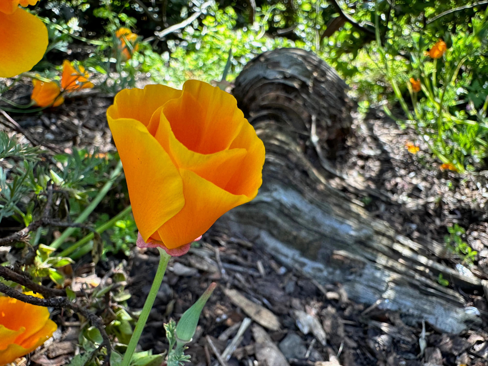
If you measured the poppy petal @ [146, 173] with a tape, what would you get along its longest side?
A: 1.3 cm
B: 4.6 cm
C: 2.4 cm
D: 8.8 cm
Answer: B
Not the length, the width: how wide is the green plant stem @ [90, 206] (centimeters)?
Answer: 0.3 cm
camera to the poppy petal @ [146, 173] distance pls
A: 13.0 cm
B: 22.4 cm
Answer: A
